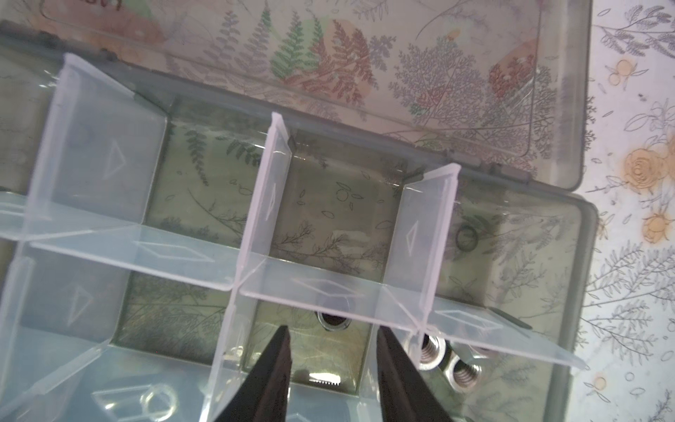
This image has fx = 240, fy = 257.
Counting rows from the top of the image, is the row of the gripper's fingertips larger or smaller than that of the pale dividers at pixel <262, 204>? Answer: larger
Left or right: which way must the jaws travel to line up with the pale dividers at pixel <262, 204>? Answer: left
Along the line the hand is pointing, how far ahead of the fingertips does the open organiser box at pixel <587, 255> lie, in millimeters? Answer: 26mm
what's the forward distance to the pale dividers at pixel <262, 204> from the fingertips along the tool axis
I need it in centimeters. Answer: 2.2cm
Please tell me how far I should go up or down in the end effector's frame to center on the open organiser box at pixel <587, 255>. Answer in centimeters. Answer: 2.1cm up
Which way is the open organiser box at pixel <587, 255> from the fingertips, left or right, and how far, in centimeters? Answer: 11.5cm right
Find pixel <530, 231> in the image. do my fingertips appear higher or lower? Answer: lower
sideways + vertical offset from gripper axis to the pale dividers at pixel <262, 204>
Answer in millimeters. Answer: 29mm left, then 46mm up
